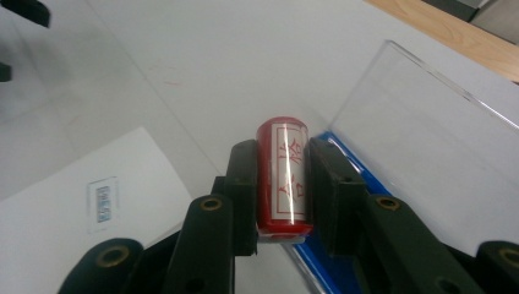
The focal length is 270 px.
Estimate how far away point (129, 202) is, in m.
0.213
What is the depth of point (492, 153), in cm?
23.2
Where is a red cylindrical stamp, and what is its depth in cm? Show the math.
Location: (283, 197)
Opposite edges: (284, 116), (284, 240)
Size in pixels = 240 − 116 = 124 px
Physical size ≈ 4.3 cm
Distance from the camera = focal length × physical size / size in pixels = 270 × 4.3 / 124 = 9.4 cm
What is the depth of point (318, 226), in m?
0.083
